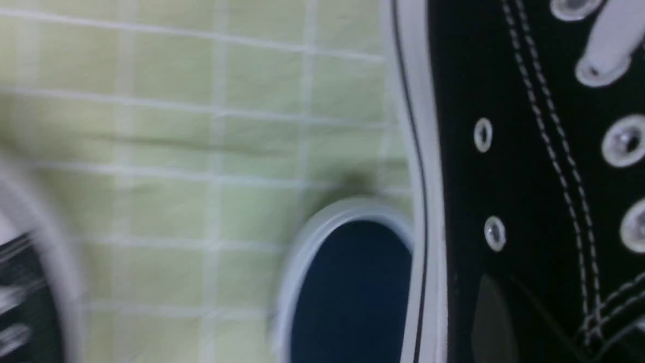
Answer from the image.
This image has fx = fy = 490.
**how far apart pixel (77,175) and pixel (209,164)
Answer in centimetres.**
7.1 centimetres.

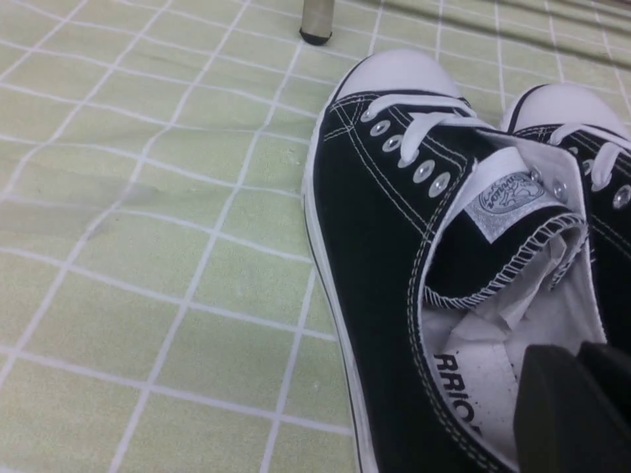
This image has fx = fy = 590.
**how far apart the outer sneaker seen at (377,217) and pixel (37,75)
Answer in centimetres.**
24.5 centimetres.

